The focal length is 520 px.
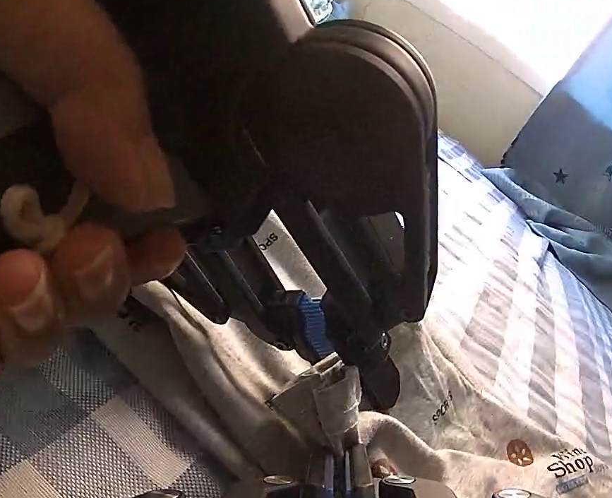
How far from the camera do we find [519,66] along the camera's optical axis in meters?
1.190

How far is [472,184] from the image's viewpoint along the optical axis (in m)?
0.915

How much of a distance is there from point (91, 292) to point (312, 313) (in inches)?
4.06

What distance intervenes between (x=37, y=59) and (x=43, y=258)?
3.7 cm

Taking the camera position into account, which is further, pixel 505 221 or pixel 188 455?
pixel 505 221

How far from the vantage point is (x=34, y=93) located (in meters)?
0.087

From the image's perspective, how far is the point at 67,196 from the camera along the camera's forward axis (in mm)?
96

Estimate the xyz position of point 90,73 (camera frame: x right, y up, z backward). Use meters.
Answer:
(-0.039, 0.033, -0.087)

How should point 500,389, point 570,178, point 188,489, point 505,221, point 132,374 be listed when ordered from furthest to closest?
point 570,178
point 505,221
point 500,389
point 132,374
point 188,489

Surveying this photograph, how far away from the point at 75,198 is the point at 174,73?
1.40 inches

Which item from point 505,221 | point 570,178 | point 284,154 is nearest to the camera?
point 284,154

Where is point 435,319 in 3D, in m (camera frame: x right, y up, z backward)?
(0.089, -0.047, -0.352)

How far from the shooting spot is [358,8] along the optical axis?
1.316m

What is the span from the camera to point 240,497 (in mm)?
86

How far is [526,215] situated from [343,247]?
3.144 feet

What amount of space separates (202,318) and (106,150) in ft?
0.376

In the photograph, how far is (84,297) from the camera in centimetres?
9.5

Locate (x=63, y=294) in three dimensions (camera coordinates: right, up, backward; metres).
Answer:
(-0.046, -0.007, -0.093)

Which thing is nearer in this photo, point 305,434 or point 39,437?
point 39,437

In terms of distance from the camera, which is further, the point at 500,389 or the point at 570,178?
the point at 570,178

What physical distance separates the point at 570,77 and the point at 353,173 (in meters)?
1.221

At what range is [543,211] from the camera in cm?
97.5

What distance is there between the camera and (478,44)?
48.01 inches
